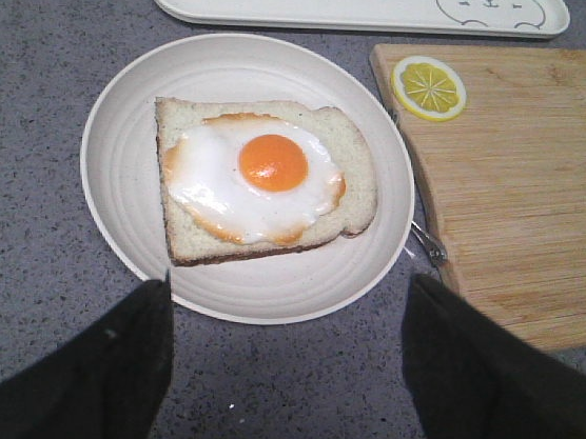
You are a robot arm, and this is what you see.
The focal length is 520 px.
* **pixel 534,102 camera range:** 40.9 cm
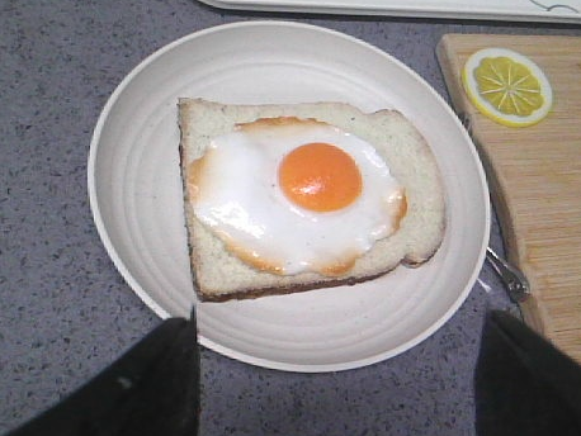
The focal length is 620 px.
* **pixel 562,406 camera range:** 8.1 cm
